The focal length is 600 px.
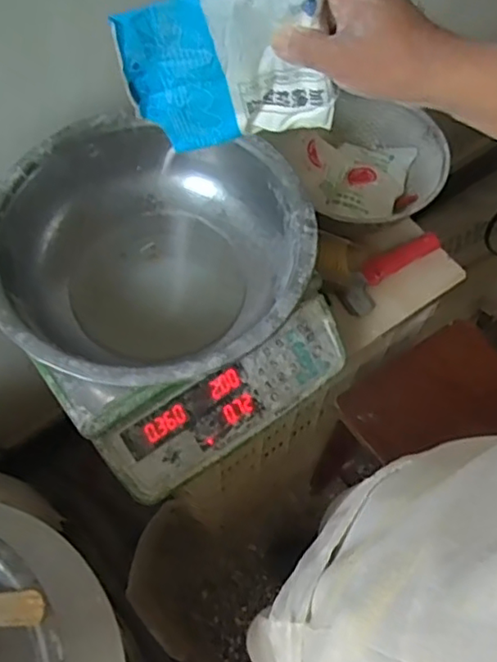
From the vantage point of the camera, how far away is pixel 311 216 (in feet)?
2.063

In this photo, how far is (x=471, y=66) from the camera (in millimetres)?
371

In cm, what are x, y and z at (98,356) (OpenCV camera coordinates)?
(-16.3, 2.8, 65.1)

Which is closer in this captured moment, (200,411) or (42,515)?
(200,411)

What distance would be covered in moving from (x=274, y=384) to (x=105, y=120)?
35.9 cm

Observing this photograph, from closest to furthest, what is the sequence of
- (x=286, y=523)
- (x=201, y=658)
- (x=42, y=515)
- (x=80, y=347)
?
(x=80, y=347) < (x=42, y=515) < (x=201, y=658) < (x=286, y=523)

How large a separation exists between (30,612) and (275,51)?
444 mm

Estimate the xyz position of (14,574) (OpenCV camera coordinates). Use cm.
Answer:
(-18.2, 18.9, 45.9)

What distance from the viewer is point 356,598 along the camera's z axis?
1.068 feet

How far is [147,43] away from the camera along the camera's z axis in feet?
1.377

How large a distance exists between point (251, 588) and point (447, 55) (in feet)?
3.607

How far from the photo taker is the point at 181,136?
0.482 m

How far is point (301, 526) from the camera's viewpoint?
1.300 meters

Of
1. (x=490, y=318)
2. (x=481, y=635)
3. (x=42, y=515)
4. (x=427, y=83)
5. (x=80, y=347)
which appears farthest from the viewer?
(x=490, y=318)

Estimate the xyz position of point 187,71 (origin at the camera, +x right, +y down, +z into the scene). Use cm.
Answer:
(-4.4, -18.6, 43.6)

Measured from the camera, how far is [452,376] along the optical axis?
910mm

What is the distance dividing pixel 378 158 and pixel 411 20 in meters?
0.553

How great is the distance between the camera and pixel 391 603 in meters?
0.284

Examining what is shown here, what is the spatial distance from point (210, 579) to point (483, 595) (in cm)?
104.5

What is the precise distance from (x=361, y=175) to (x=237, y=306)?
33.4 centimetres

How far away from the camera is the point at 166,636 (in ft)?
3.544

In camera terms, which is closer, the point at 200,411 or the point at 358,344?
the point at 200,411

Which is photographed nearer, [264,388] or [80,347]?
[80,347]
